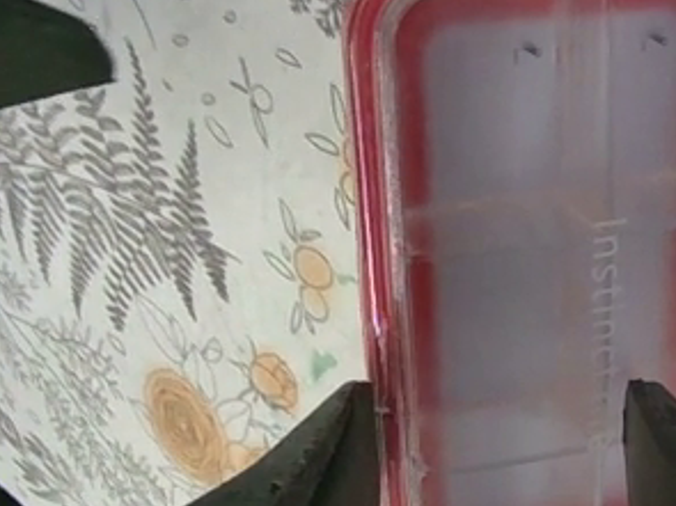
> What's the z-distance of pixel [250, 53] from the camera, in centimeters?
I'd estimate 23.3 cm.
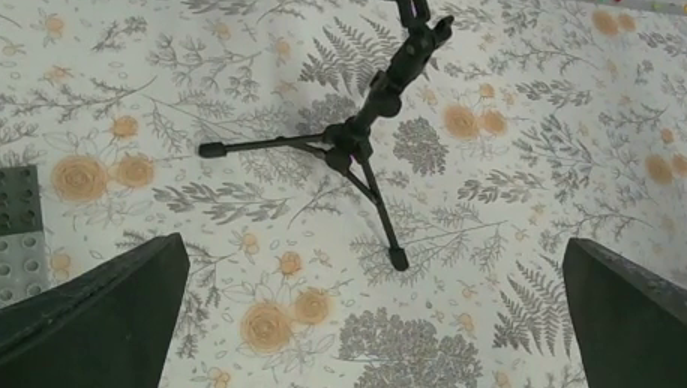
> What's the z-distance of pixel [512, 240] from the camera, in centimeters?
I'd estimate 62.0 cm.
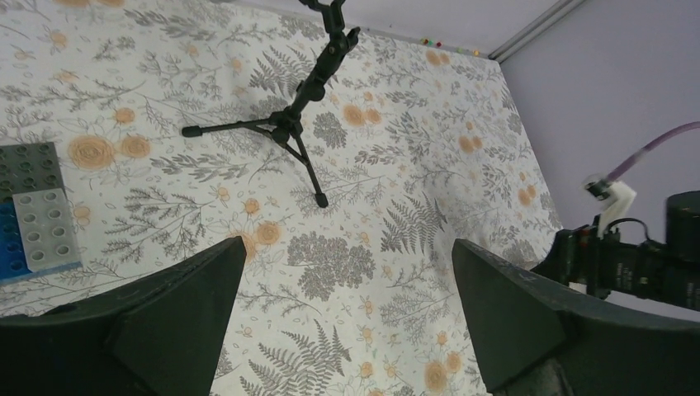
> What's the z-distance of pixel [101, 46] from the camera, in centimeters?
I'd estimate 40.8 cm.
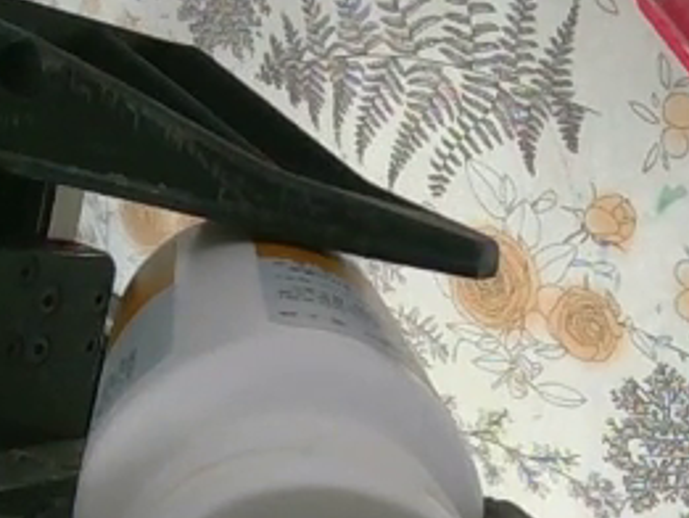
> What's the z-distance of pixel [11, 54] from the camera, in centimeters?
I'd estimate 16.2 cm.
